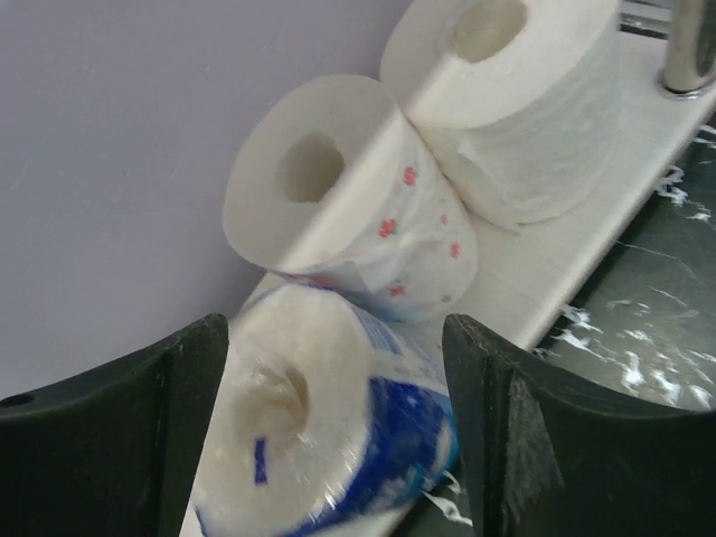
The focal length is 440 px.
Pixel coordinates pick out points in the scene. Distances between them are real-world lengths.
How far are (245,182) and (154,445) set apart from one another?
0.530ft

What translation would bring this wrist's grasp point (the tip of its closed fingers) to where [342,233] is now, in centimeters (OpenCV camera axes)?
(0.1, -3.4, 3.9)

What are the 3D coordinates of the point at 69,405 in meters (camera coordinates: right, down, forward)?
(-0.046, 0.021, 0.069)

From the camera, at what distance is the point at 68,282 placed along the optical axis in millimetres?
301

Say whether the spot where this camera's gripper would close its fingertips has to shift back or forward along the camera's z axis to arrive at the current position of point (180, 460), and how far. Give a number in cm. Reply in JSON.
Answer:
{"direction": "back", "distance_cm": 4.3}

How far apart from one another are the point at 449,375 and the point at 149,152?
0.253 meters

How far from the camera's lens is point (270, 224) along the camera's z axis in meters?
0.212

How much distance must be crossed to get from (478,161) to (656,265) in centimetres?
16.9

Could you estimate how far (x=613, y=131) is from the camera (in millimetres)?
236

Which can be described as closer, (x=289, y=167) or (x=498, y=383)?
(x=498, y=383)

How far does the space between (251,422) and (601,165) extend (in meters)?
0.230

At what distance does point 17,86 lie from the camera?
0.775ft

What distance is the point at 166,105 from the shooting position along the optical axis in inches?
11.16

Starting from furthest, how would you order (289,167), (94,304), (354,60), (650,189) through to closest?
(354,60), (94,304), (650,189), (289,167)

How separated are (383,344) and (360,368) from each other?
0.075 feet

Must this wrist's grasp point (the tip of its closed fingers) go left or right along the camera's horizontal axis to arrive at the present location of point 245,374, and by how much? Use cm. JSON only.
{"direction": "left", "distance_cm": 4.2}

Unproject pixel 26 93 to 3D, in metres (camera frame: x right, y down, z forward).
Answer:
(-0.183, -0.099, 0.240)

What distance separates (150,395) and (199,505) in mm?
121

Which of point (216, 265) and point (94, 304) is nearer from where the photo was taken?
point (94, 304)

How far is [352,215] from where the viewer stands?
0.189 metres

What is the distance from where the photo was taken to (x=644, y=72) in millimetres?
264

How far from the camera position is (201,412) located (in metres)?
0.122

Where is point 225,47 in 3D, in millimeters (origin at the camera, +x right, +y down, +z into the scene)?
(-87, -147, 286)

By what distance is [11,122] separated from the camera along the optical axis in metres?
0.242

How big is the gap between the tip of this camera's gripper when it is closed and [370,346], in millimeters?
38

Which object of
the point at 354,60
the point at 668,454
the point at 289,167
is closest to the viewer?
the point at 668,454
